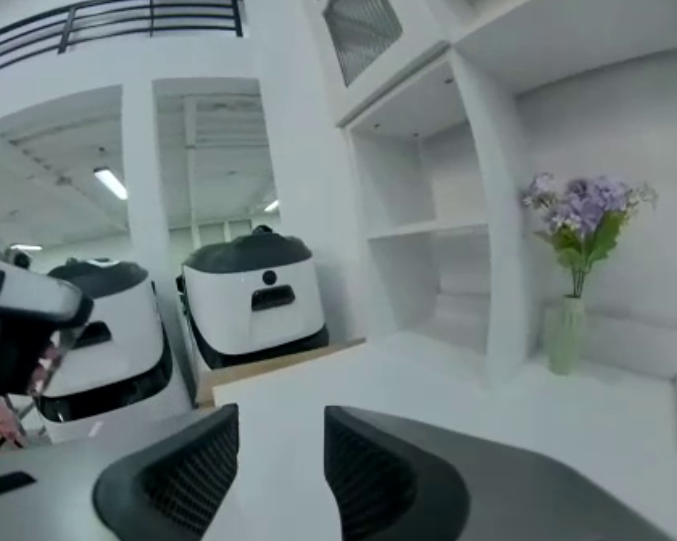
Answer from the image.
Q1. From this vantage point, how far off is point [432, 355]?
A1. 0.486 metres

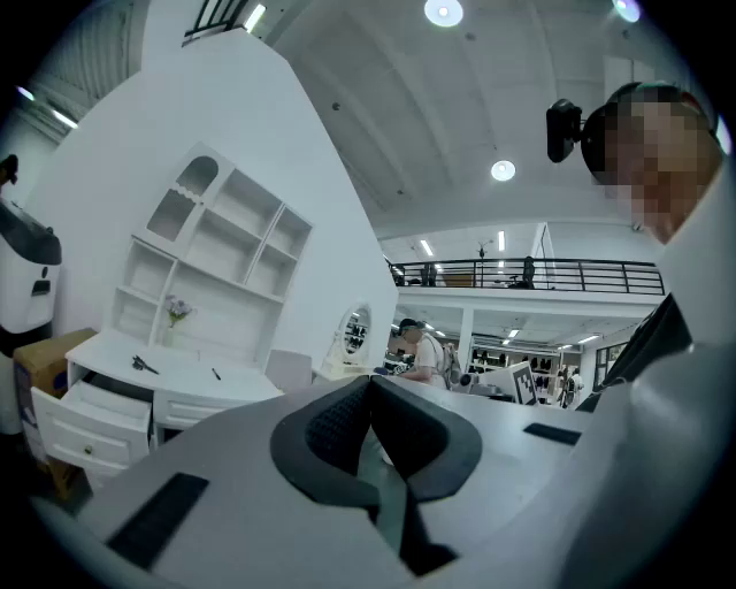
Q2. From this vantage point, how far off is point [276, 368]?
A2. 1.295 metres

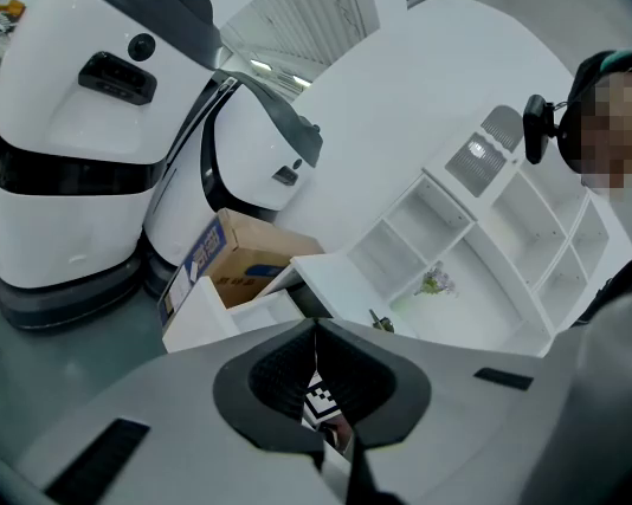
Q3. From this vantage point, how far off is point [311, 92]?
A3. 1.098 metres

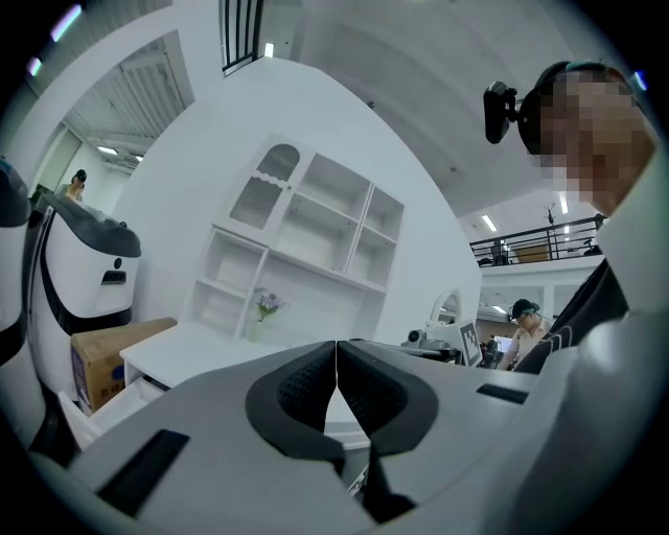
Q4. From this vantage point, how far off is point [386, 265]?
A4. 1.014 metres

